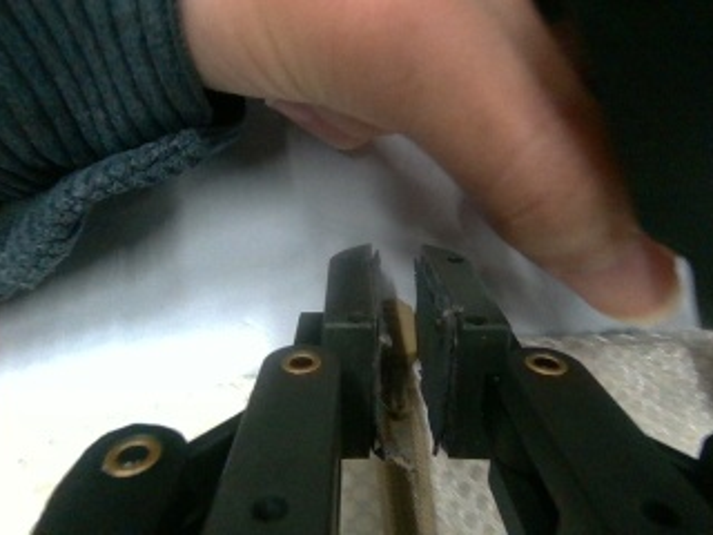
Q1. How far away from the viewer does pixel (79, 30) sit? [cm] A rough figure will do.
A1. about 6 cm

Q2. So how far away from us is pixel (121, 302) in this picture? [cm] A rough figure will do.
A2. about 11 cm

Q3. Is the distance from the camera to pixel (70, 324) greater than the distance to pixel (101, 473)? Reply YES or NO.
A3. YES

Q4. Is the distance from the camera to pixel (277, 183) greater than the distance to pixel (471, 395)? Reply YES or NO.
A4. YES

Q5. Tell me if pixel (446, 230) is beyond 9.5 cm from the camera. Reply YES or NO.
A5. YES

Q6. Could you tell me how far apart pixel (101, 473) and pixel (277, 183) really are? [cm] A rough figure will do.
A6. about 9 cm

